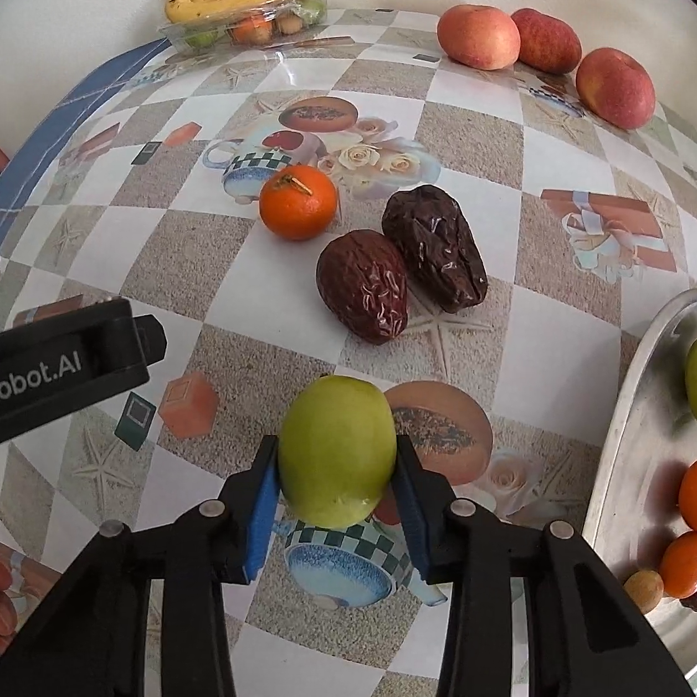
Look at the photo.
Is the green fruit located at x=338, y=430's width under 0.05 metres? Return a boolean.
True
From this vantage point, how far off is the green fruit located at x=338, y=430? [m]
Roughly 0.097 metres.
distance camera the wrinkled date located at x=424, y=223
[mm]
Around 119 millimetres.
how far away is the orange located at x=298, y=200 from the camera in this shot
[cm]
I'd estimate 13.4 centimetres.
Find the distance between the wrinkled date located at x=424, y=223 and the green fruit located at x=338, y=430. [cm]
approx 8.3 centimetres
